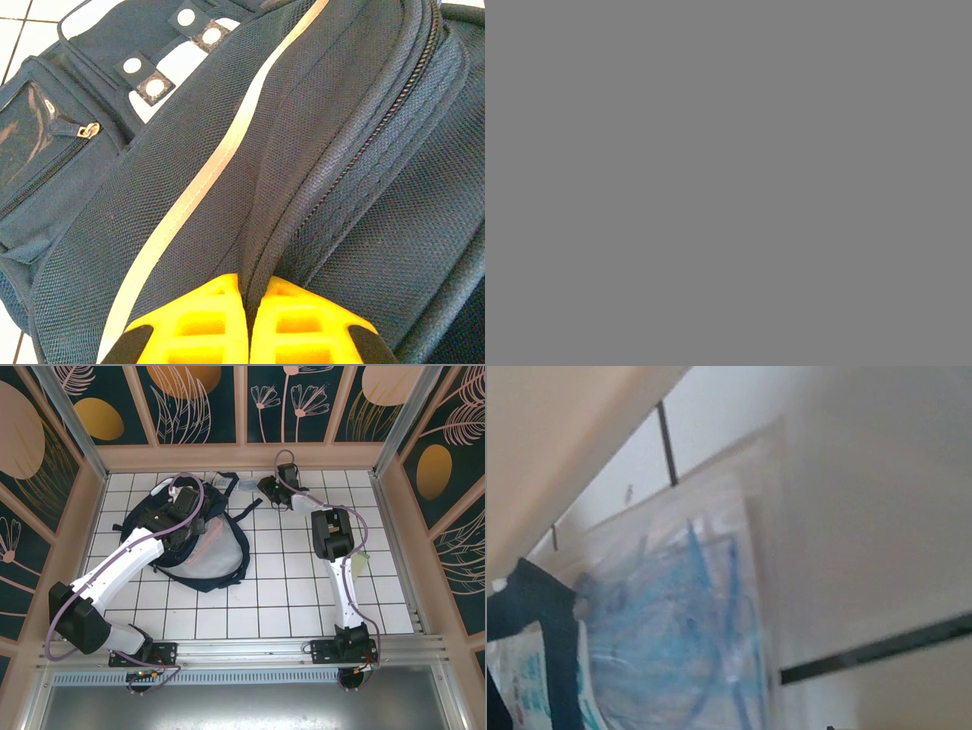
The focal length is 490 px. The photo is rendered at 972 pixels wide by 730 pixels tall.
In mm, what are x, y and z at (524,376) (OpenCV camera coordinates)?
(-77, -64, 188)

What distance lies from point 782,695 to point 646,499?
3.47 inches

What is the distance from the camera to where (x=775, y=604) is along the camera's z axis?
119 millimetres

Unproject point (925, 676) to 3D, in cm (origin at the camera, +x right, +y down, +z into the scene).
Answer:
(3.7, 2.4, 8.7)

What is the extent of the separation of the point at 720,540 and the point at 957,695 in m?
0.076

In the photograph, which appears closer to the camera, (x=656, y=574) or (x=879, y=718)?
(x=879, y=718)

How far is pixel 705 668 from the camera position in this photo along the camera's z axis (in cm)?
13.9

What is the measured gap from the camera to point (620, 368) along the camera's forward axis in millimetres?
194

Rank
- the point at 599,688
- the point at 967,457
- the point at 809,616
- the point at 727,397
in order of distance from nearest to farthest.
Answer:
1. the point at 967,457
2. the point at 809,616
3. the point at 727,397
4. the point at 599,688

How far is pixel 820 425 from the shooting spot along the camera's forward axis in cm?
11.2

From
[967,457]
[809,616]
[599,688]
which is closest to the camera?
[967,457]

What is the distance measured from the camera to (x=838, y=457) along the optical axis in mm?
107

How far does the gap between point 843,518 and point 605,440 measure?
126 millimetres

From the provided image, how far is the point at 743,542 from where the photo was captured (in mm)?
130

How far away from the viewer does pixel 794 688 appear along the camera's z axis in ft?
0.369

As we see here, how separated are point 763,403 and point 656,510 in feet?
0.188

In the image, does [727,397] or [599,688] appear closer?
[727,397]

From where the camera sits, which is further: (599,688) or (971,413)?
(599,688)

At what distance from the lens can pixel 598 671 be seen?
0.606ft

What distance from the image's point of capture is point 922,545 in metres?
0.090

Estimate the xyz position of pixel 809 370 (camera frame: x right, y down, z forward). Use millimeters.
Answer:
(19, -42, 116)

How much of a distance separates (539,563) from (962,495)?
217 millimetres

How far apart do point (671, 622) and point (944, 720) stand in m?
0.090
